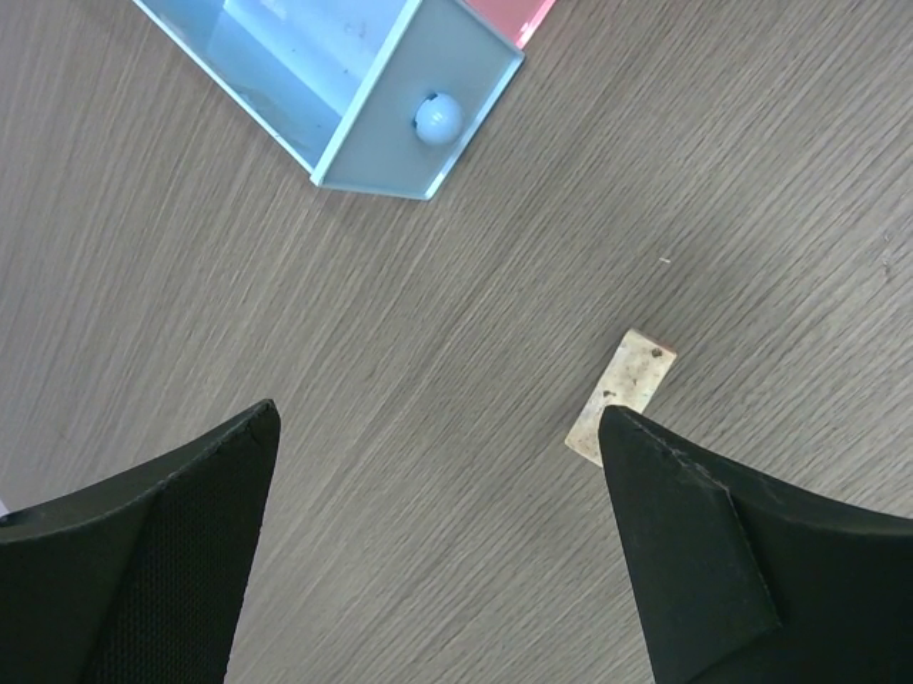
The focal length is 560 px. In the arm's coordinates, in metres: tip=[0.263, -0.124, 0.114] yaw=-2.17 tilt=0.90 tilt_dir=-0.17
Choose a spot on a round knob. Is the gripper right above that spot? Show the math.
Round knob: at (438, 117)
Going straight down, the gripper lands at: (556, 369)
Gap right in the picture ≈ -0.032 m
Gap up in the picture ≈ 0.097 m
Picture right, in the arm's axes = (cos(yaw), sin(yaw)) = (cos(-2.17), sin(-2.17)) = (-0.564, -0.826)
Picture up, in the arm's axes = (-sin(yaw), cos(yaw)) = (0.826, -0.564)
Move = gap right * picture right + gap up * picture up = -0.032 * (-0.564, -0.826) + 0.097 * (0.826, -0.564) = (0.098, -0.028) m
Target = tip + move = (0.263, -0.124) + (0.098, -0.028) = (0.361, -0.152) m
Distance to move = sqrt(0.098^2 + (-0.028)^2) = 0.102 m
Lined up (within 0.02 m)? 0.102 >= 0.02, so no
